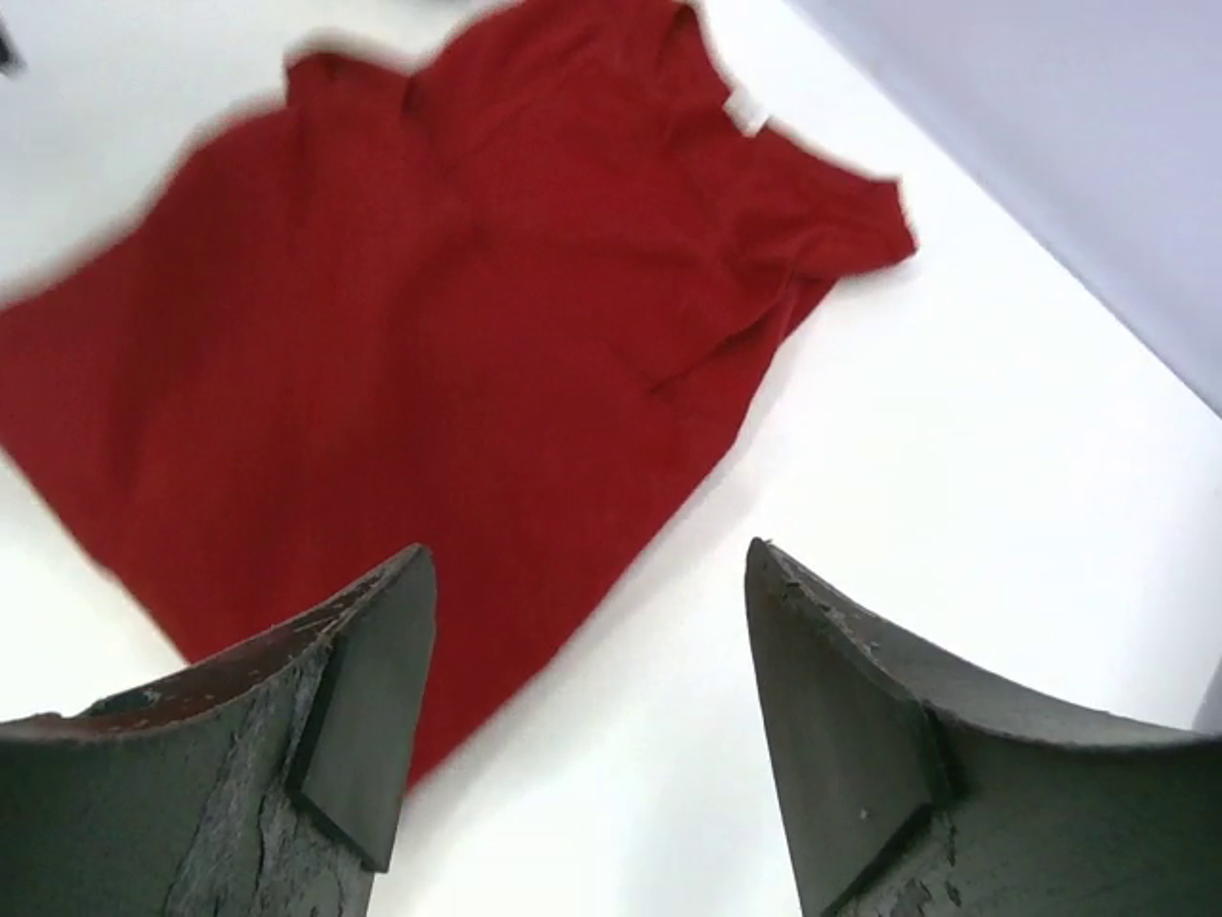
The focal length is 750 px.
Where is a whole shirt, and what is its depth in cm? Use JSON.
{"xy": [440, 325], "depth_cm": 32.2}
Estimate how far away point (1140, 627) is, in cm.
40.0
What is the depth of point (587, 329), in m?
0.344
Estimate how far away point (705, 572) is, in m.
0.334
